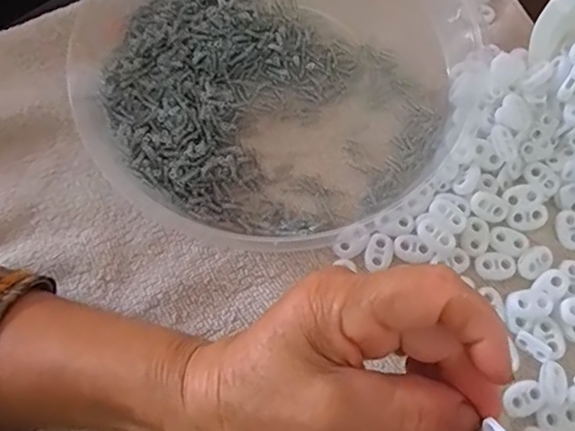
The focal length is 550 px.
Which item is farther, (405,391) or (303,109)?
(303,109)

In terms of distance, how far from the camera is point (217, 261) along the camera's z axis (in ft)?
1.005

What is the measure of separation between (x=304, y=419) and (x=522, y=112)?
217 mm

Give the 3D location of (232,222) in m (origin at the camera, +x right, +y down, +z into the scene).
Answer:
(-0.030, 0.003, 0.308)

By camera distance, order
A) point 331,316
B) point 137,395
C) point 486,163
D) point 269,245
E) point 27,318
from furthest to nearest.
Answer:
point 486,163, point 269,245, point 27,318, point 137,395, point 331,316

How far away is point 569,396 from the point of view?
0.895 ft

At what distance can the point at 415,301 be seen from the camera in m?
0.188

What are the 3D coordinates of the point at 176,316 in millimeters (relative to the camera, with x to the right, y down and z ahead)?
(-58, 53, 299)

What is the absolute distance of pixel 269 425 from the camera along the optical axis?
19.6 centimetres

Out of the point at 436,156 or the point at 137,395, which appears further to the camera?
the point at 436,156

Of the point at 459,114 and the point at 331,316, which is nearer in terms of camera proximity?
the point at 331,316

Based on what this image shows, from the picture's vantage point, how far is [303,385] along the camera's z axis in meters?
0.192

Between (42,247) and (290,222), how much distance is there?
0.448 feet

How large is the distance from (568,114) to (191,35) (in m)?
0.229

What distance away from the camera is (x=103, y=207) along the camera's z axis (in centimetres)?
32.0

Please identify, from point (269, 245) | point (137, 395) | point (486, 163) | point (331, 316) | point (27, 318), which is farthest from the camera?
point (486, 163)

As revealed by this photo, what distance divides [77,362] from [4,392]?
0.115ft

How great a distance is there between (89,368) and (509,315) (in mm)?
205

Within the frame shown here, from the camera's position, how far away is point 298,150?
328mm

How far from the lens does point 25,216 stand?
31.9 cm

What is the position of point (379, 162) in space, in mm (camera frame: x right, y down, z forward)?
(55, -32, 320)

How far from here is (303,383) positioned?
7.58 inches

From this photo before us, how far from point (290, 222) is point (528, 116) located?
0.151 m
